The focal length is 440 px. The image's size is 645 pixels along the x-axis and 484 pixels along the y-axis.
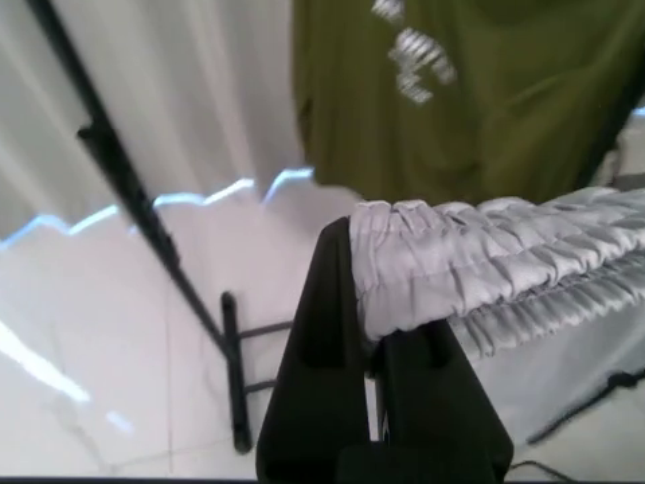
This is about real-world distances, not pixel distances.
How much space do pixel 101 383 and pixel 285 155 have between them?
2.670 ft

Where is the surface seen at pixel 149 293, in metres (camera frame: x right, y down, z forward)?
(-0.481, 0.145, 1.210)

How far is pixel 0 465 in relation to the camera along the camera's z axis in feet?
3.173

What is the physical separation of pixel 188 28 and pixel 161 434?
938 mm

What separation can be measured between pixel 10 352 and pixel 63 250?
32.2 centimetres

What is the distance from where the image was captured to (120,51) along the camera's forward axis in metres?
1.002

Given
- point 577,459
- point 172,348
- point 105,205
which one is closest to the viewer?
point 577,459

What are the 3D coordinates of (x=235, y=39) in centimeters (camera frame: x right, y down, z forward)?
(-20.5, -48.0, 102.9)

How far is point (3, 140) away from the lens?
1.107 metres

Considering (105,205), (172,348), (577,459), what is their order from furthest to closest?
(105,205), (172,348), (577,459)

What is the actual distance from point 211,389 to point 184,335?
0.168 metres

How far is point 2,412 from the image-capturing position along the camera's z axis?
1.036m

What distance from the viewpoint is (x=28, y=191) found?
4.122 ft

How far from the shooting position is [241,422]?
3.186ft

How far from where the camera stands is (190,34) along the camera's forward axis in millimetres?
1009

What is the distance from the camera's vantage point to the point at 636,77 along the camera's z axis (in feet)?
1.954

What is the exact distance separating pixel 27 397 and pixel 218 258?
58.0cm

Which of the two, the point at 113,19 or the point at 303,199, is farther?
the point at 303,199

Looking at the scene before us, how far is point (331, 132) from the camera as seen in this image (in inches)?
27.39

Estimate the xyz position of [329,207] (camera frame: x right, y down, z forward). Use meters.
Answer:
(0.024, -0.106, 1.363)

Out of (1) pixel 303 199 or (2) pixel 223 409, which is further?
(1) pixel 303 199

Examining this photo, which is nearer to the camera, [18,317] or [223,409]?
[223,409]

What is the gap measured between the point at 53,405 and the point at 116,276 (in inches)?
14.43
